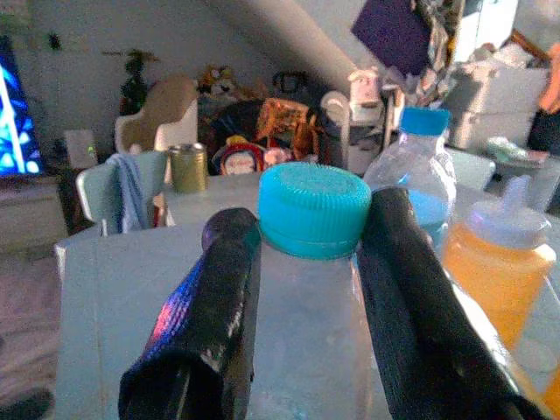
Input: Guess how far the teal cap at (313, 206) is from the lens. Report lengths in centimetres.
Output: 8.9 cm.
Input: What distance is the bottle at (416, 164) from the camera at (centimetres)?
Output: I'd estimate 22.9 cm.
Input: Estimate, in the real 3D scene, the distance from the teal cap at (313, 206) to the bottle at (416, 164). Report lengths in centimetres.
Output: Somewhere around 16.4 cm.
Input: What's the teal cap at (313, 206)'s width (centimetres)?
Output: Around 2.9 cm, I'd say.
